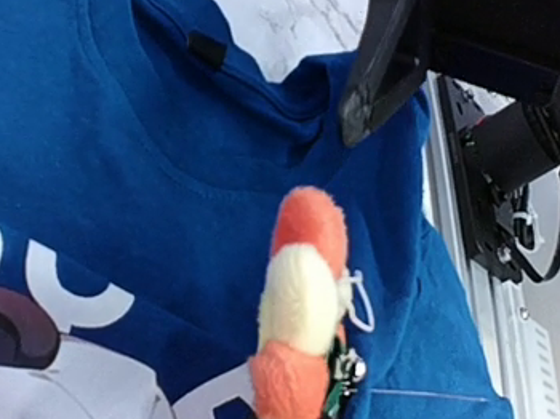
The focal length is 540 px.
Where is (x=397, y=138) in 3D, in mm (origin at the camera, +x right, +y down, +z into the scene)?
(42, -25, 190)

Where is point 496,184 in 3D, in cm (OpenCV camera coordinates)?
(16.7, -1.7, 39.9)

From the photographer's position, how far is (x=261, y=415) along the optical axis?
79 mm

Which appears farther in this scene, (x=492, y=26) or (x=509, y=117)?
(x=509, y=117)

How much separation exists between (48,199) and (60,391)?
53 mm

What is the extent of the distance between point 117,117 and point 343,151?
0.312 feet

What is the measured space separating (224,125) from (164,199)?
47mm

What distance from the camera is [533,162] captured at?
0.38m

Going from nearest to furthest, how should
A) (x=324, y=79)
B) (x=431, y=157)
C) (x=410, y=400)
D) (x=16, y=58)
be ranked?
(x=16, y=58) → (x=410, y=400) → (x=324, y=79) → (x=431, y=157)

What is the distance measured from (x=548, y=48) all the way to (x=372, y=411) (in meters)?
0.14

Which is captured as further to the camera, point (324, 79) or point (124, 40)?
point (324, 79)

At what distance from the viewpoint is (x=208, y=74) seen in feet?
0.68

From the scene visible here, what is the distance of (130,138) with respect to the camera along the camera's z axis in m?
0.17

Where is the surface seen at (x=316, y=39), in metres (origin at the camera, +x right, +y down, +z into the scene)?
(0.021, -0.100, 0.311)

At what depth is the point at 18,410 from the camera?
11.4 cm

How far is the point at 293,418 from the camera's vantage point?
0.254 ft

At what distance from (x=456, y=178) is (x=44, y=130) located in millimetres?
306

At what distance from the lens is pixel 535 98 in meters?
0.19

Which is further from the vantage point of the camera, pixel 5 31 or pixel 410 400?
pixel 410 400

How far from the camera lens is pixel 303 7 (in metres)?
0.32

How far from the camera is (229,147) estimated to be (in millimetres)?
201

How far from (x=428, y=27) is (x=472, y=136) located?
0.803 feet

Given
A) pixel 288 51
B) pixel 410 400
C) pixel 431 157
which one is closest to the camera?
pixel 410 400
